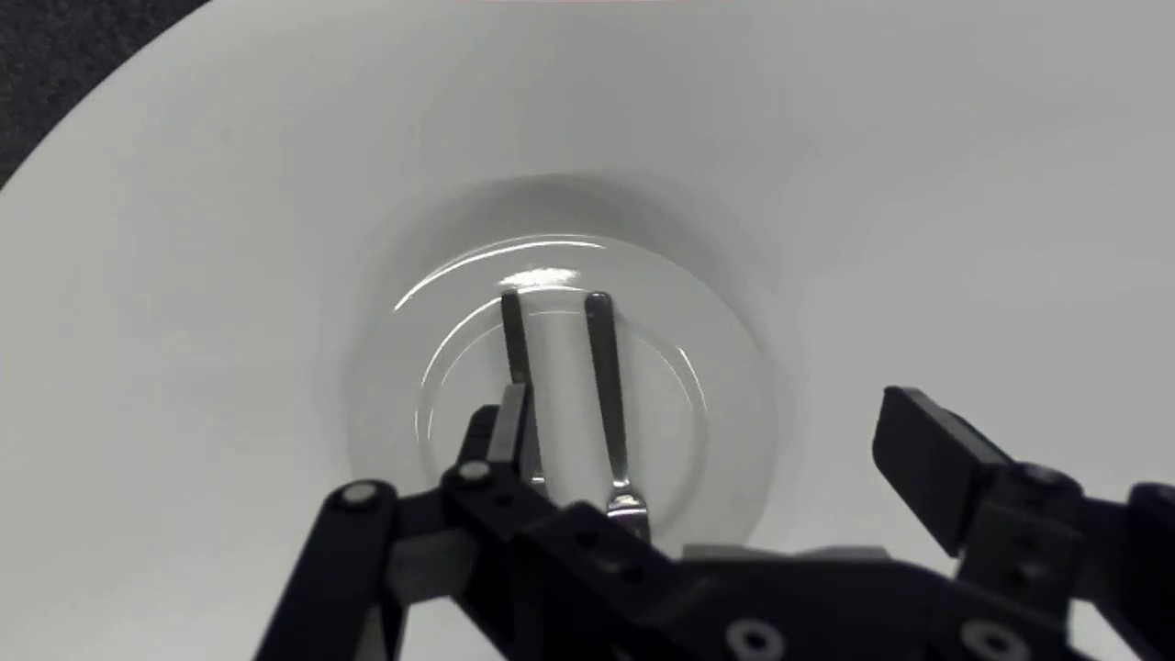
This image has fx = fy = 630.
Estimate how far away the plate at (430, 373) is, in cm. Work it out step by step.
True span ≈ 24.2 cm
Edge pixels: (372, 334), (776, 427)
Apparent span = √((776 - 372)² + (427 - 334)²) = 415 px
Distance from the camera = focal length × true span / apparent span = 630 × 24.2 / 415 = 36.7 cm
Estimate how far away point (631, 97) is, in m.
0.348
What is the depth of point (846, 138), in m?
0.349
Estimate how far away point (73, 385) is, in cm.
39.8
